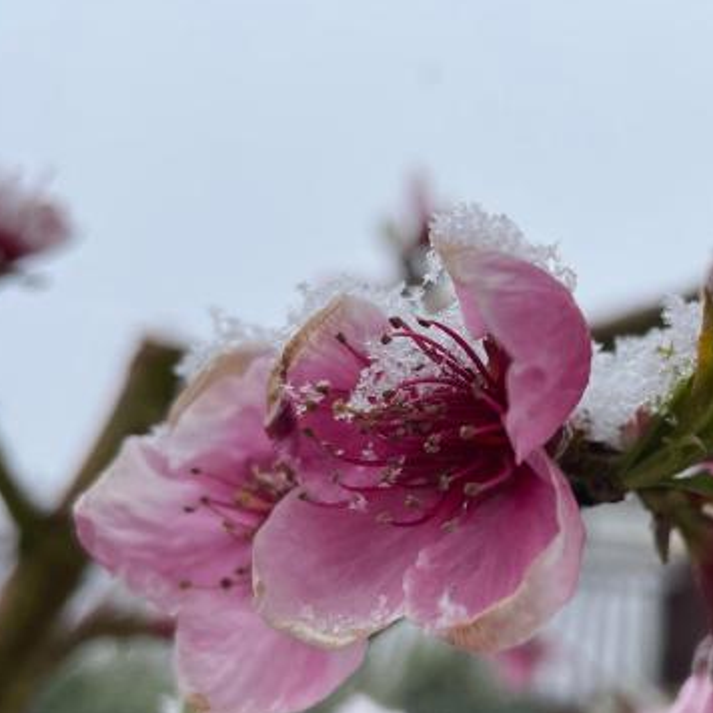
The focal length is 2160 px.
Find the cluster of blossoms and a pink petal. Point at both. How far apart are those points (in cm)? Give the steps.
Cluster of blossoms: at (361, 481), depth ~ 16.4 cm
Pink petal: at (179, 483), depth ~ 17.2 cm
Difference in the image plane ~ 1.5 cm
Depth difference = 17.2 - 16.4 = 0.8 cm
Distance = sqrt(difference in the image plane**2 + depth difference**2) = sqrt(1.5**2 + 0.8**2) = 1.7 cm
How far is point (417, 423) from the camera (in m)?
0.164
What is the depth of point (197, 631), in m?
0.169
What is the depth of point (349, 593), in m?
0.159
